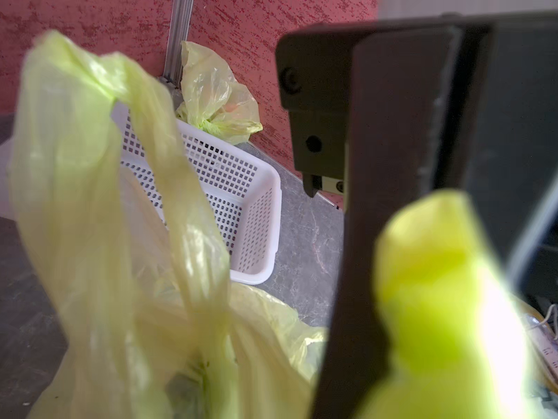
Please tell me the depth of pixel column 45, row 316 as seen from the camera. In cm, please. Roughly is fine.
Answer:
Depth: 31cm.
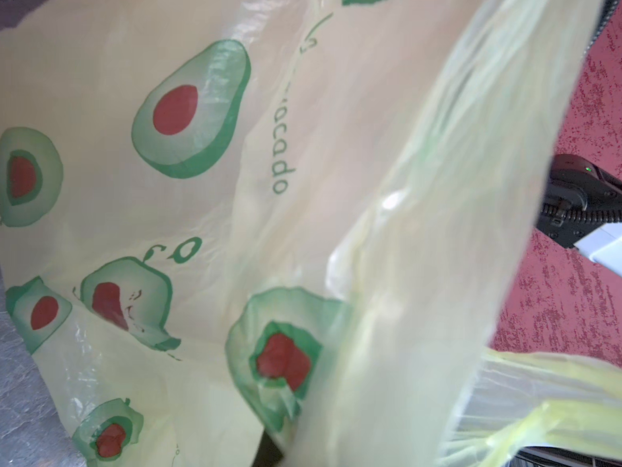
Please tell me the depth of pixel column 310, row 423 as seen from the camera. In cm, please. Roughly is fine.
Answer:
Depth: 7cm.
